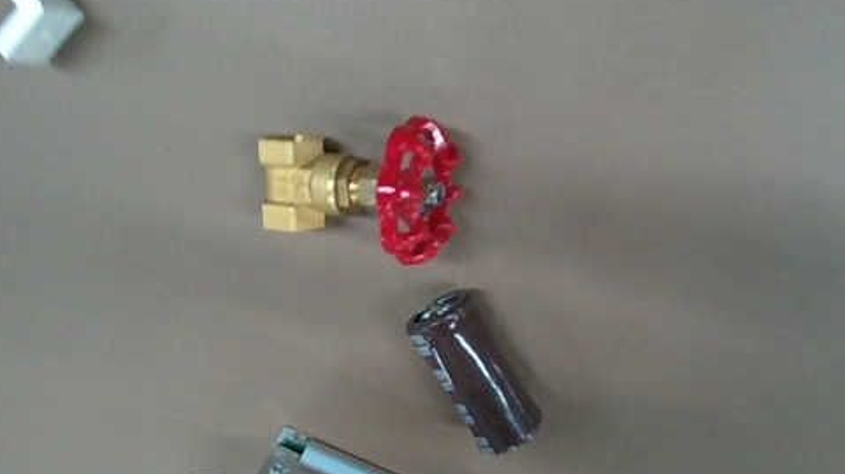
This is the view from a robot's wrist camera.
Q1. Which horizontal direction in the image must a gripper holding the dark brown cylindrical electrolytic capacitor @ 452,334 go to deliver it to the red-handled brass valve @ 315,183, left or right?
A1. left

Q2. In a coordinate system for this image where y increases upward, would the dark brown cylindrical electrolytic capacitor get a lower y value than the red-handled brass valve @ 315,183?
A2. yes

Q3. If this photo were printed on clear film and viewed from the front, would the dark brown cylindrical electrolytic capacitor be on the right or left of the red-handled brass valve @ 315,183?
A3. right

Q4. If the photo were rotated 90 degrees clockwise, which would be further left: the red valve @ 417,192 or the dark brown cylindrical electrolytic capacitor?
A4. the dark brown cylindrical electrolytic capacitor

